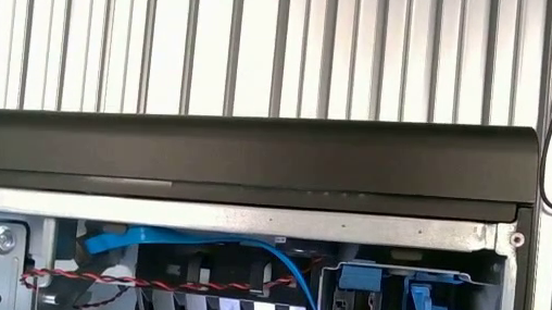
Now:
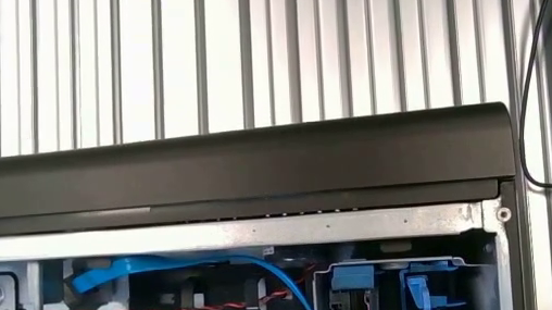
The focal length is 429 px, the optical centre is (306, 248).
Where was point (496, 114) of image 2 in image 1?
[523, 139]
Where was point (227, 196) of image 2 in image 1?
[248, 182]
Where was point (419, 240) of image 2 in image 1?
[430, 252]
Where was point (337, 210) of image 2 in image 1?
[354, 211]
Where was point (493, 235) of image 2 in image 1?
[504, 258]
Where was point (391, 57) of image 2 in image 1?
[426, 58]
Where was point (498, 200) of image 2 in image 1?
[513, 225]
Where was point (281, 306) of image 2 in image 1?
[284, 292]
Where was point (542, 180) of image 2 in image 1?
out of view
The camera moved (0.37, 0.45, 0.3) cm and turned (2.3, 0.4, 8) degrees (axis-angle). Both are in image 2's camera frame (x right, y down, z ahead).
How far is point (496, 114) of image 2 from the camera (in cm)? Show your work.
Same point in image 1: (523, 139)
Lens distortion: small
Without the rotation = (523, 139) rotated by (-2.3, -0.4, -8) degrees = (501, 129)
Disparity in y = 129 − 114 = 15 px
Pixels from centre = 129 − 248 = -119 px
Depth = (focal length × move down − pixels from centre × move ahead) / disparity = (429 × 0.45 − (-119) × 0.3) / 15 = (193.05 − (-35.7)) / 15 = 228.75 / 15 = 15.2 cm
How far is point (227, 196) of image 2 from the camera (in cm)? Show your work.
Same point in image 1: (248, 182)
Lens distortion: small
Without the rotation = (248, 182) rotated by (-2.3, -0.4, -8) degrees = (238, 208)
Disparity in y = 208 − 196 = 12 px
Pixels from centre = 208 − 248 = -40 px
Depth = (focal length × move down − pixels from centre × move ahead) / disparity = (429 × 0.45 − (-40) × 0.3) / 12 = (193.05 − (-12)) / 12 = 205.05 / 12 = 17.1 cm
